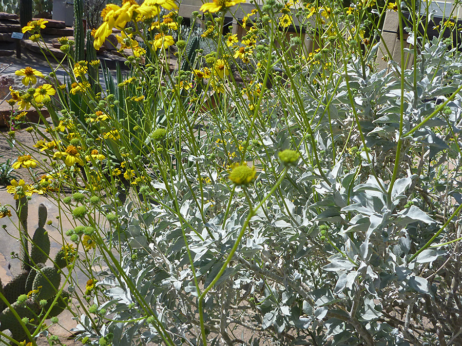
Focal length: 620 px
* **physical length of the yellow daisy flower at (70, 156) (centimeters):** 4.8
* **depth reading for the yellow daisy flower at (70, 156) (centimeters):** 95.9
